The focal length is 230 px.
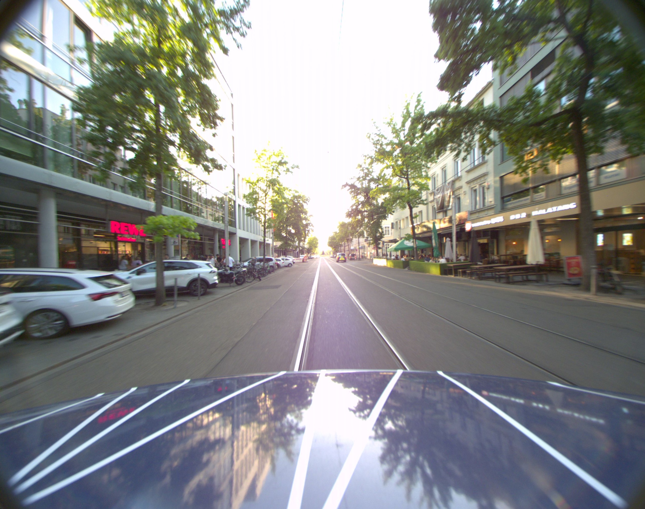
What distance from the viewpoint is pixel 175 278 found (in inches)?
363

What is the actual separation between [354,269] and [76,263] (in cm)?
2120

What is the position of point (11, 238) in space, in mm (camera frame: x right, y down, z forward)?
(-12811, -753, 9278)

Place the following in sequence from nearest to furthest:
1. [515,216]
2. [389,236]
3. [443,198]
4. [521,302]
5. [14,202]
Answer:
[521,302] → [14,202] → [515,216] → [443,198] → [389,236]

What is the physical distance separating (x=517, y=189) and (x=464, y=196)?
18.7 feet

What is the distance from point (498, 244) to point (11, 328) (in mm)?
23117

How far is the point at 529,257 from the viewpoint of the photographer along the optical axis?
9.90 meters

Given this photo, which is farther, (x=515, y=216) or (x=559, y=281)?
(x=515, y=216)

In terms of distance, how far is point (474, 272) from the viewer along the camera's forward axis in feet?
42.7

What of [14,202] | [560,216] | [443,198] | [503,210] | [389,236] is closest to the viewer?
[14,202]

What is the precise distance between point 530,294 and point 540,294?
32cm

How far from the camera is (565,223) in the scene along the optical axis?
41.1ft

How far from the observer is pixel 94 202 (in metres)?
9.35

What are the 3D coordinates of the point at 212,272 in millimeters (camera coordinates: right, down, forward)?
(-4982, 688, 10109)

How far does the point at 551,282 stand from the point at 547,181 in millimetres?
6749

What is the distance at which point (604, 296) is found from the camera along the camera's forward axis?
7.66 metres

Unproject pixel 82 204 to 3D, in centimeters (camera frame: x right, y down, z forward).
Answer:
(-1025, -224, 962)

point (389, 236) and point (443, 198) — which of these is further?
point (389, 236)

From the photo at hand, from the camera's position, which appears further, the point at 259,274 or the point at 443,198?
the point at 443,198

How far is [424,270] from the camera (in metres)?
18.0

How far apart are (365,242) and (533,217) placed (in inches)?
2298

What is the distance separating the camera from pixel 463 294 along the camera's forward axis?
28.6 feet

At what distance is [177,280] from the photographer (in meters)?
9.28
